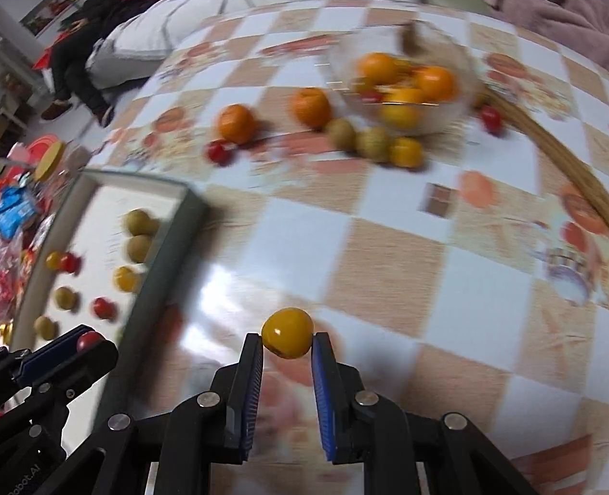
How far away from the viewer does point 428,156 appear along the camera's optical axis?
0.203m

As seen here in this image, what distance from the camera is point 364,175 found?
0.689 feet

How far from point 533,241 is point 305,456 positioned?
204 mm

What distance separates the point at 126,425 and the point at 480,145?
0.267 m

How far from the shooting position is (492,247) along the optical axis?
16.7cm

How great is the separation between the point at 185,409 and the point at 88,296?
243 mm

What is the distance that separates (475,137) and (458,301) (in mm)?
135

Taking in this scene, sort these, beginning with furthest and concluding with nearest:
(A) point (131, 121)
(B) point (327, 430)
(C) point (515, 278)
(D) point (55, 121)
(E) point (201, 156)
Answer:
1. (D) point (55, 121)
2. (A) point (131, 121)
3. (E) point (201, 156)
4. (C) point (515, 278)
5. (B) point (327, 430)

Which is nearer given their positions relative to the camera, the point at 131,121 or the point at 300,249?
the point at 300,249

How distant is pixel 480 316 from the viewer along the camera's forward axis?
0.154 m

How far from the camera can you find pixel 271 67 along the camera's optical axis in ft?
0.967

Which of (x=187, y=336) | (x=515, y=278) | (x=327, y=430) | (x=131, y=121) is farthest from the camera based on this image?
(x=131, y=121)

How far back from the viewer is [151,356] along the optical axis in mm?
197

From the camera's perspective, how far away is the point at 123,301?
0.719ft

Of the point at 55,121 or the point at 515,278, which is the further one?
the point at 55,121

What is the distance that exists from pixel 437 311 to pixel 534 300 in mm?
71

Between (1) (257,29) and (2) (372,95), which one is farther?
(1) (257,29)

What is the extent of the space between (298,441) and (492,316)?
14.0cm

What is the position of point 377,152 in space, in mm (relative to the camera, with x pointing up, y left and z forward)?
(67, -52, 197)

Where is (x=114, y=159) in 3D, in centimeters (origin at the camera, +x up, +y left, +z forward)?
(11.8, 24.2, 31.4)

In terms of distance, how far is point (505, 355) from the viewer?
0.460ft

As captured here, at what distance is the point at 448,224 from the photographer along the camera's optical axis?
0.180 meters

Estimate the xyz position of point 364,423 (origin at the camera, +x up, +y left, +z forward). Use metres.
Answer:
(-0.049, -0.018, 0.071)
